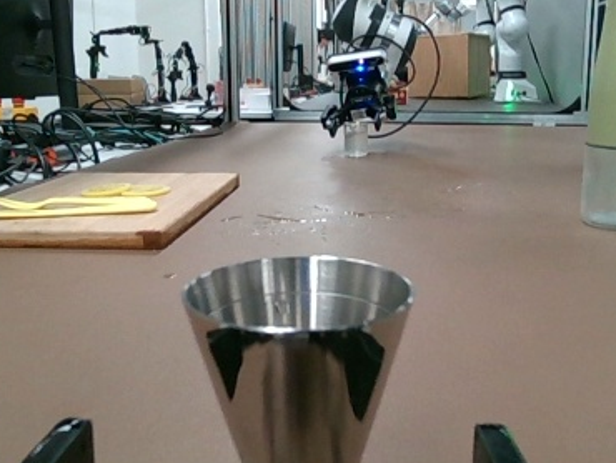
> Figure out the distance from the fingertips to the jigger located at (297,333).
6.2 cm
